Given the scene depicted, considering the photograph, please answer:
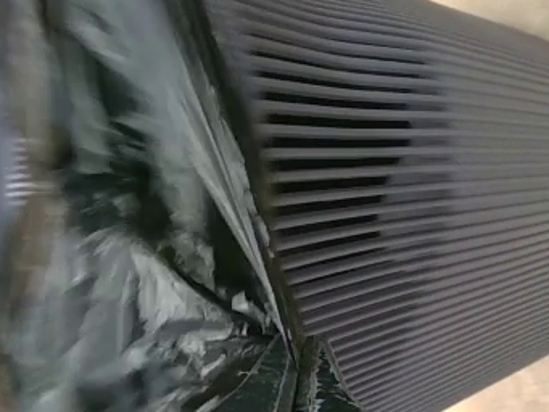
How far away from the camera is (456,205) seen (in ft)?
0.729

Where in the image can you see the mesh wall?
(458, 181)

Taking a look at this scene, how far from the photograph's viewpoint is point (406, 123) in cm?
20.6

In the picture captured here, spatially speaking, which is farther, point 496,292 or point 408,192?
point 496,292

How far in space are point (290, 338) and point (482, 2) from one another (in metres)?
0.368

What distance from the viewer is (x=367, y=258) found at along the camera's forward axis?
0.662 feet

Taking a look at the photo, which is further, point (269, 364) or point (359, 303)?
point (359, 303)

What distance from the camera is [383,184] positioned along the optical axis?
201 mm

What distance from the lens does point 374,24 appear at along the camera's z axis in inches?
8.45

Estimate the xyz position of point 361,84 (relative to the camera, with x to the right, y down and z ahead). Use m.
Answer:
(0.027, -0.038, 0.198)

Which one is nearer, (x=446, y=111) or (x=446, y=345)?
(x=446, y=111)

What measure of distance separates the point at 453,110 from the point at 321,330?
0.092 m

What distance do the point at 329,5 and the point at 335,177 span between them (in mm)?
60

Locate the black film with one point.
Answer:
[121, 263]

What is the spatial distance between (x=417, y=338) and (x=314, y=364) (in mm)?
122

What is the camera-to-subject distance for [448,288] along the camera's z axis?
232mm

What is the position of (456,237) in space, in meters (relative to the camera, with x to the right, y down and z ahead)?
(0.067, 0.012, 0.226)

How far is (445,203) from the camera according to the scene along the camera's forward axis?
0.219 m

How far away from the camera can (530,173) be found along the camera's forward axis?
25.0cm
